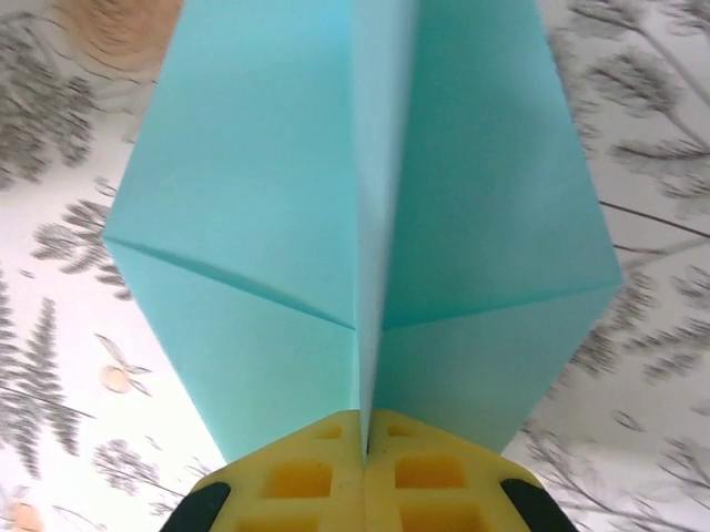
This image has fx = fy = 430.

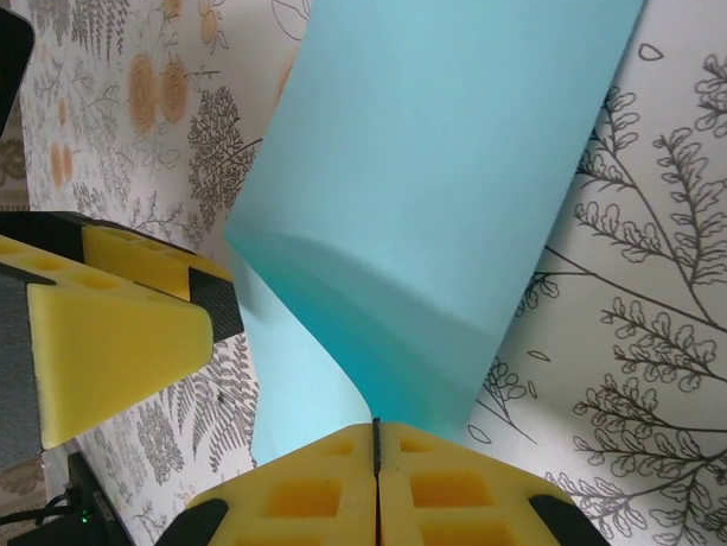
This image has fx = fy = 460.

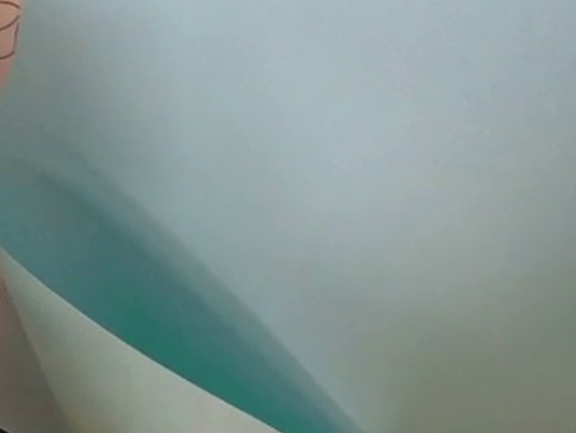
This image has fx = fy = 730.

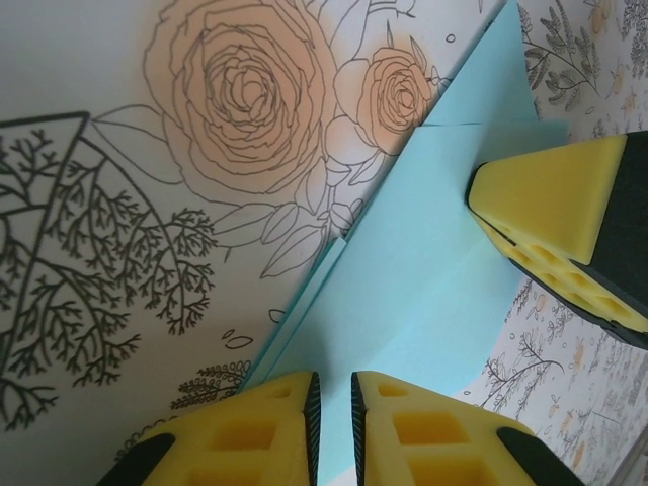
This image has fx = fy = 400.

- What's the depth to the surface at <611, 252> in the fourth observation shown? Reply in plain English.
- 3.9 inches from the camera.
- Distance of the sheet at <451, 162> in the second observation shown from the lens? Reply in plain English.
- 4.2 inches or so.
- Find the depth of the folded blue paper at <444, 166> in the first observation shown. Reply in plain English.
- I'd estimate 3.3 inches.
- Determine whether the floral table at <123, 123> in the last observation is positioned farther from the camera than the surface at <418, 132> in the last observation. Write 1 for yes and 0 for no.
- 0
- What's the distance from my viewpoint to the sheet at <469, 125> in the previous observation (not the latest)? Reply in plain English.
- About 2.7 inches from the camera.
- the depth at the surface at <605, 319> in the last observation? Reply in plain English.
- I'd estimate 5.1 inches.
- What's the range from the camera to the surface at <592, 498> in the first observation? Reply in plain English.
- 3.9 inches or so.
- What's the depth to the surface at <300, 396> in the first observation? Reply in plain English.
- About 3.6 inches.
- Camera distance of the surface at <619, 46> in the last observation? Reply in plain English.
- Estimated at 7.7 inches.
